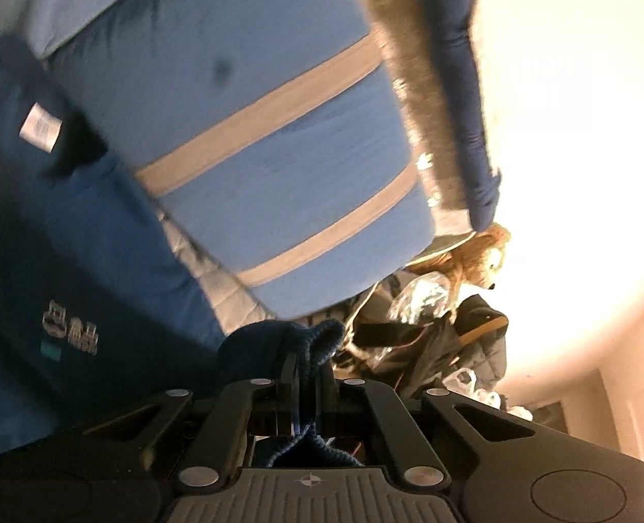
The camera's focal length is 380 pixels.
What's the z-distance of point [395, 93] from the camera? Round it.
I'd estimate 46cm.
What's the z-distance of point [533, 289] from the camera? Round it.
I'd estimate 142cm.
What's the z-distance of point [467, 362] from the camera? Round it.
I'd estimate 105cm.
